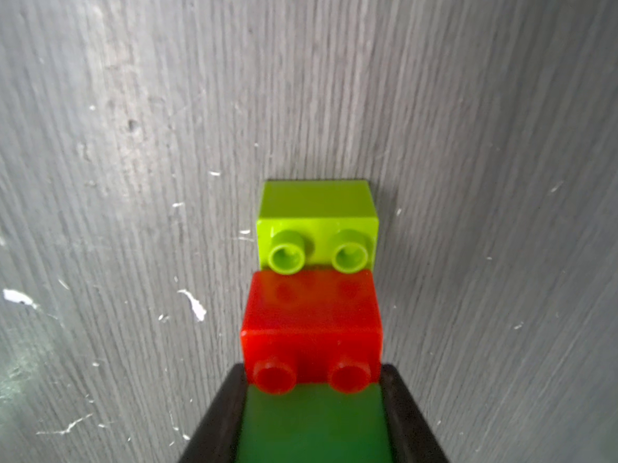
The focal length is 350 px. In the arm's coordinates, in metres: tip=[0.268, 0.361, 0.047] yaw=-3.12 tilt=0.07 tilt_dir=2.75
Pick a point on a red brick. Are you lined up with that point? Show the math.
Red brick: pixel (310, 325)
Spot straight below the gripper: (320, 282)
Offset right in the image ≈ -0.004 m
Offset up in the image ≈ 0.027 m (as if seen from straight overhead; perspective puts the point's pixel below the landing spot)
Image right, in the arm's axes = (cos(yaw), sin(yaw)) = (cos(-3.12), sin(-3.12)) = (-1.000, -0.022)
Image up, in the arm's axes = (-sin(yaw), cos(yaw)) = (0.022, -1.000)
Move = offset right × image right + offset up × image up = -0.004 × (-1.000, -0.022) + 0.027 × (0.022, -1.000) = (0.005, -0.027) m
Target = tip + move = (0.268, 0.361) + (0.005, -0.027) = (0.273, 0.334) m
Distance to move = √(0.005² + (-0.027)²) = 0.027 m
Lined up (within 0.02 m)? 0.027 ≥ 0.02, so no
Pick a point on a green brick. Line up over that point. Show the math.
Green brick: pixel (313, 441)
Spot straight below the gripper: (320, 282)
Offset right in the image ≈ -0.004 m
Offset up in the image ≈ 0.013 m (as if seen from straight overhead; perspective puts the point's pixel below the landing spot)
Image right, in the arm's axes = (cos(yaw), sin(yaw)) = (cos(-3.12), sin(-3.12)) = (-1.000, -0.022)
Image up, in the arm's axes = (-sin(yaw), cos(yaw)) = (0.022, -1.000)
Move = offset right × image right + offset up × image up = -0.004 × (-1.000, -0.022) + 0.013 × (0.022, -1.000) = (0.004, -0.013) m
Target = tip + move = (0.268, 0.361) + (0.004, -0.013) = (0.272, 0.348) m
Distance to move = √(0.004² + (-0.013)²) = 0.014 m
Lined up already (within 0.02 m)? 0.014 < 0.02, so yes
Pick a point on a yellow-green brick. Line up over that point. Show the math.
Yellow-green brick: pixel (316, 212)
Spot straight below the gripper: (320, 282)
Offset right in the image ≈ -0.002 m
Offset up in the image ≈ 0.040 m
Image right, in the arm's axes = (cos(yaw), sin(yaw)) = (cos(-3.12), sin(-3.12)) = (-1.000, -0.022)
Image up, in the arm's axes = (-sin(yaw), cos(yaw)) = (0.022, -1.000)
Move = offset right × image right + offset up × image up = -0.002 × (-1.000, -0.022) + 0.040 × (0.022, -1.000) = (0.003, -0.040) m
Target = tip + move = (0.268, 0.361) + (0.003, -0.040) = (0.271, 0.321) m
Distance to move = √(0.003² + (-0.040)²) = 0.040 m
Lined up already (within 0.02 m)? 0.040 ≥ 0.02, so no
